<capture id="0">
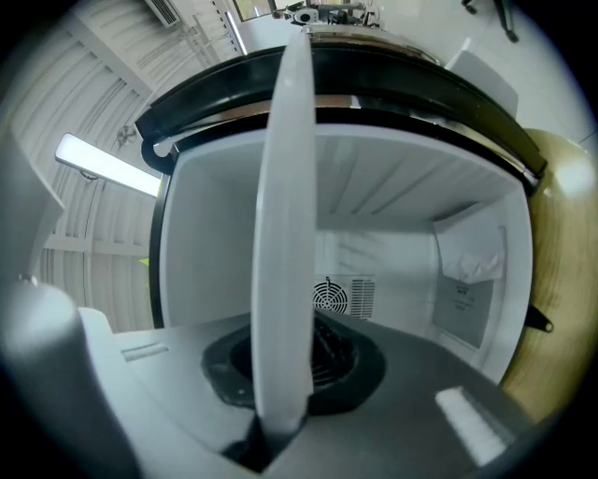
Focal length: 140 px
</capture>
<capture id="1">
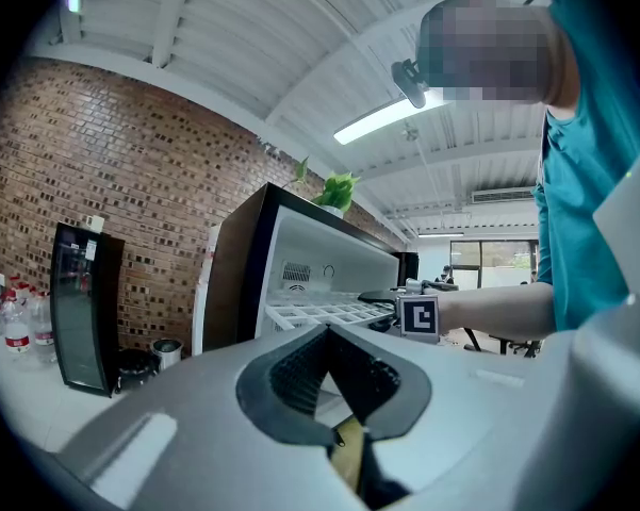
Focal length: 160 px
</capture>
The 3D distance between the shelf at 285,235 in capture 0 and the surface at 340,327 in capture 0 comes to 5.7 cm.
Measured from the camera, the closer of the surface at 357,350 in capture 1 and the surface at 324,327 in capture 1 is the surface at 357,350 in capture 1.
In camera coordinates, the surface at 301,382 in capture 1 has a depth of 7.7 cm.
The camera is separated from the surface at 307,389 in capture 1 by 8.1 cm.
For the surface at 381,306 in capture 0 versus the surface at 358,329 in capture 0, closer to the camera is the surface at 358,329 in capture 0.
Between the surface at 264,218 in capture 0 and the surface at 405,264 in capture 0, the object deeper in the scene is the surface at 405,264 in capture 0.
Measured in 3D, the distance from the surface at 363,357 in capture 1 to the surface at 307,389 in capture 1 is 4.3 cm.
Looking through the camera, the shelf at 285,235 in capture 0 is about 6.2 cm away.
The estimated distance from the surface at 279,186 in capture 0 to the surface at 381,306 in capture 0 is 23.6 cm.
